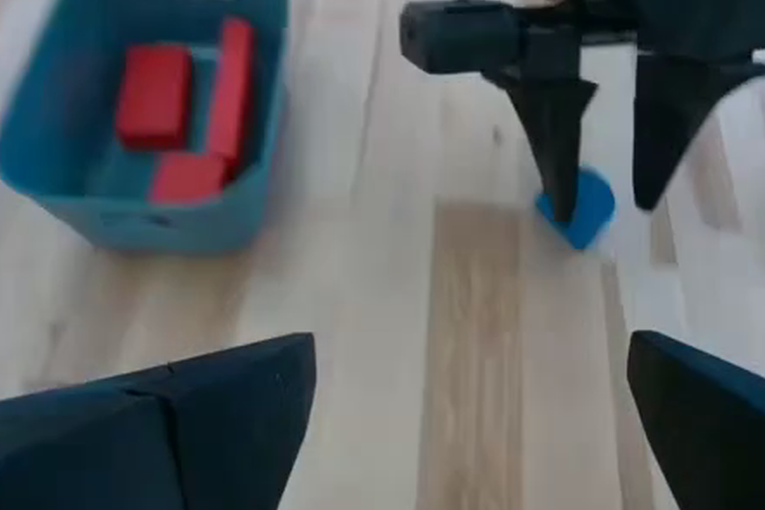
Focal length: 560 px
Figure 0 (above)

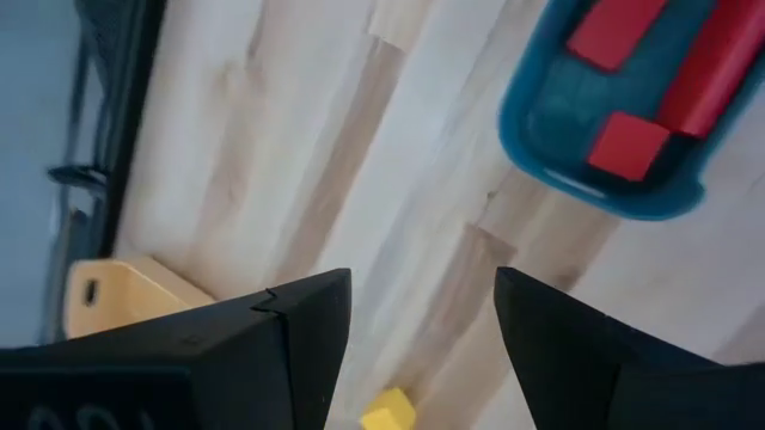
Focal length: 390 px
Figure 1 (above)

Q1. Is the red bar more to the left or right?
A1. right

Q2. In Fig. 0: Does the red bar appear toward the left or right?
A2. left

